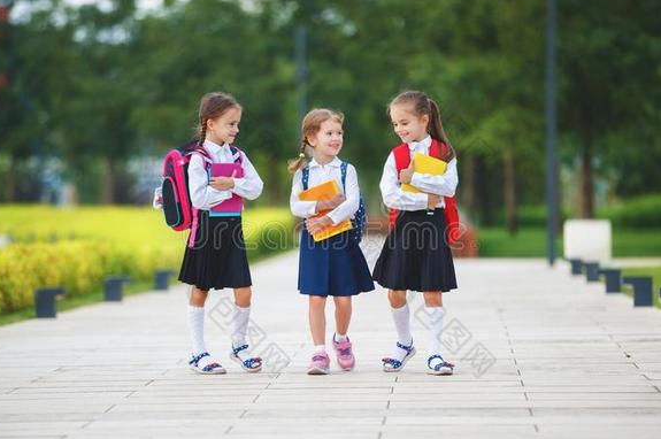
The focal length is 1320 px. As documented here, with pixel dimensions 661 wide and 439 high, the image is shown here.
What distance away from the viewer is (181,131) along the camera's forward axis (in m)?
48.1

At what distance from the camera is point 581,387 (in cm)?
769

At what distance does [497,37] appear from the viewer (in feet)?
125

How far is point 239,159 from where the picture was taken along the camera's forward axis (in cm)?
873

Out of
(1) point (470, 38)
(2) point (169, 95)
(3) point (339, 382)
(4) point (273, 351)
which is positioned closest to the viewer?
(3) point (339, 382)

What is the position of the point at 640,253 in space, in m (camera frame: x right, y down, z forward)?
(7.18, 0.78, 30.63)

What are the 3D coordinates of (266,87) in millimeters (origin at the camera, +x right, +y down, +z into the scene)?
(-2376, -4858, 48893)

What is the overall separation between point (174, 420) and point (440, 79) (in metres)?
29.7

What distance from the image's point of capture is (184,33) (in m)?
50.0

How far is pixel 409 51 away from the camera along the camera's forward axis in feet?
148

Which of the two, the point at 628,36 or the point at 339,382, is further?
the point at 628,36

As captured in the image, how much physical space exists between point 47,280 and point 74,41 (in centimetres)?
3663

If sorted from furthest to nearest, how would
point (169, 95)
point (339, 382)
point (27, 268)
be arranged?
point (169, 95)
point (27, 268)
point (339, 382)

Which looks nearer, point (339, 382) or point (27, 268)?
point (339, 382)

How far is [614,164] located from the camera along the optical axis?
54560 millimetres

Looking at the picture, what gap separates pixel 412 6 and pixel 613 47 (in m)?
9.81

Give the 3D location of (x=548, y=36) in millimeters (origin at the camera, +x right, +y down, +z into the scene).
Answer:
(4003, -3360, 24260)

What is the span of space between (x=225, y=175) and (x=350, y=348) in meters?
1.40

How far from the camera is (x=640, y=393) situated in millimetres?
7430

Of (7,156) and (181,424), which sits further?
(7,156)

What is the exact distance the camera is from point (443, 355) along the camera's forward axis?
31.2 ft

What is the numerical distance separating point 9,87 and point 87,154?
3960 mm

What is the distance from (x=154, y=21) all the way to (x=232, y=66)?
12.0ft
